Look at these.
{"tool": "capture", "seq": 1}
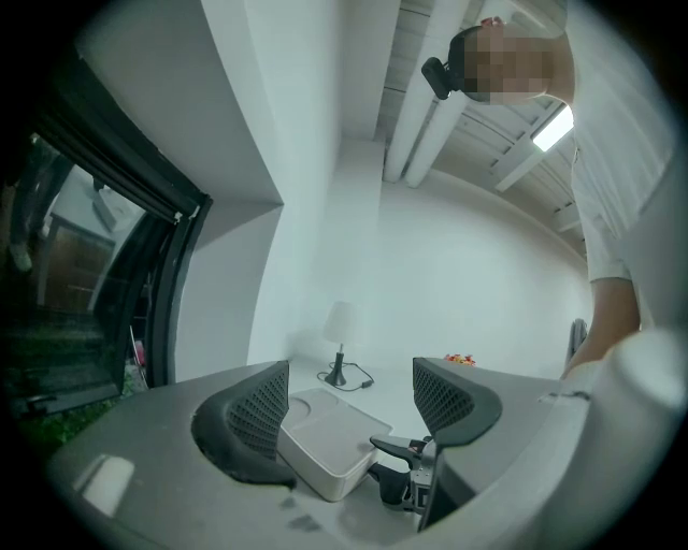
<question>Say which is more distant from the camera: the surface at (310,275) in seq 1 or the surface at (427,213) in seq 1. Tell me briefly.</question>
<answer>I'd go with the surface at (427,213) in seq 1.</answer>
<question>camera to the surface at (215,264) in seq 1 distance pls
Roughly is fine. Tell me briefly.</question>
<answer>That's 40 centimeters.</answer>
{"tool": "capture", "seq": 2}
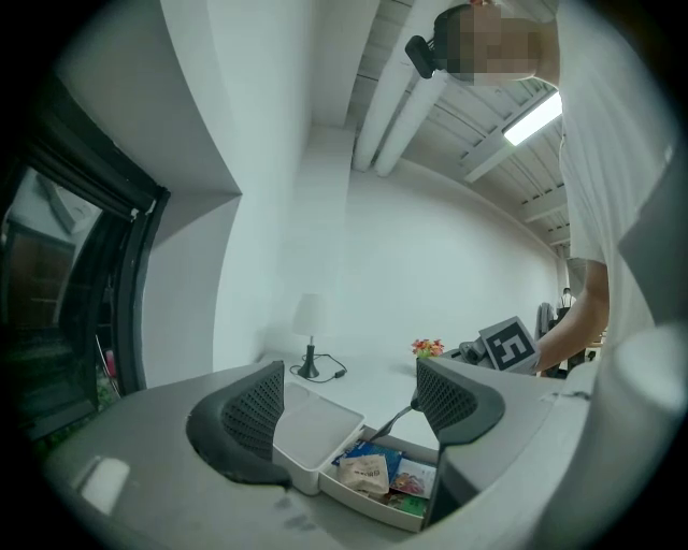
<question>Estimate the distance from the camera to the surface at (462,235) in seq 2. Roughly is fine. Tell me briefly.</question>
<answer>Roughly 147 centimeters.</answer>
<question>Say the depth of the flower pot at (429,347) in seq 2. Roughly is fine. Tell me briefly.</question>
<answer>I'd say 71 centimeters.</answer>
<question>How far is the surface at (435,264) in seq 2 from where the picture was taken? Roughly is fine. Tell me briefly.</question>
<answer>About 135 centimeters.</answer>
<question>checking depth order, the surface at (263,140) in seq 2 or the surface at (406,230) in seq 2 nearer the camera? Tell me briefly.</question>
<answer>I'd say the surface at (263,140) in seq 2.</answer>
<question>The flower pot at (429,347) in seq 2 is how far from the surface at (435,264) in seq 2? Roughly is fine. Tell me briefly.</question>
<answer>My estimate is 88 centimeters.</answer>
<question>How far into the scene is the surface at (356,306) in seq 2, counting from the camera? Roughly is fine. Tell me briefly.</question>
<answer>Its depth is about 116 centimeters.</answer>
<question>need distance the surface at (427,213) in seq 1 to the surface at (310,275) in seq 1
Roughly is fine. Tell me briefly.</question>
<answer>It's about 117 centimeters.</answer>
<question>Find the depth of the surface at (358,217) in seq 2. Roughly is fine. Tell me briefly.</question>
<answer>The surface at (358,217) in seq 2 sits about 130 centimeters away.</answer>
